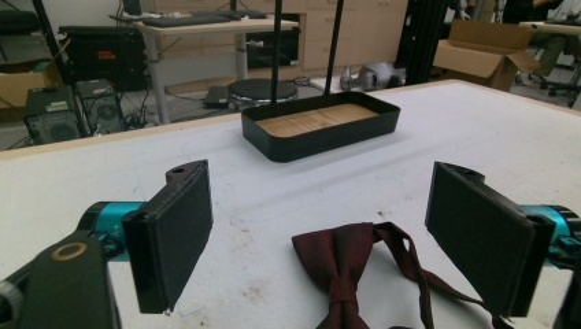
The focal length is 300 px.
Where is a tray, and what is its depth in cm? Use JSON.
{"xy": [351, 124], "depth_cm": 35.2}
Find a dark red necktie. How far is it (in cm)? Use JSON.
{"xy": [333, 250], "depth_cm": 19.1}
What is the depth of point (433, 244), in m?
0.225
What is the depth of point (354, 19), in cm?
298.7
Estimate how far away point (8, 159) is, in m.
0.304
